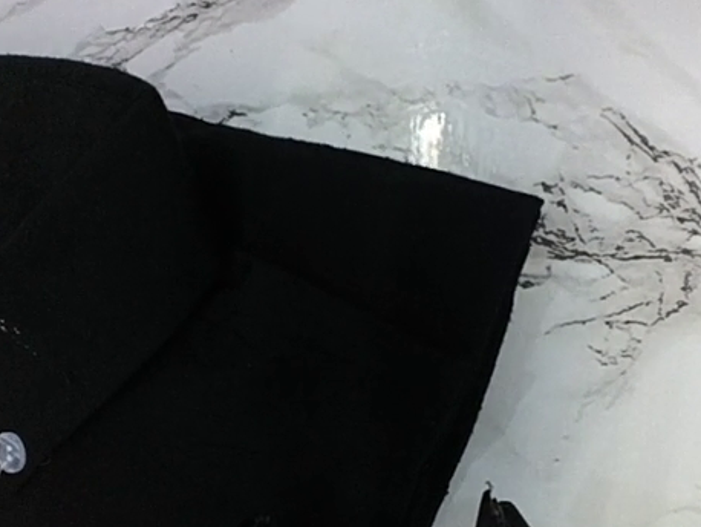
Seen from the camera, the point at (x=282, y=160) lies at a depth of 13.5 cm.
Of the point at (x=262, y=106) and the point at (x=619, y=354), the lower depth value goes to the point at (x=619, y=354).
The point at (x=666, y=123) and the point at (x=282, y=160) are 10.9 cm apart.
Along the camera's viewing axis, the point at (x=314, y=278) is 13.4 cm out.
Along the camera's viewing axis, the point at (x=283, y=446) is 12.7 cm out.
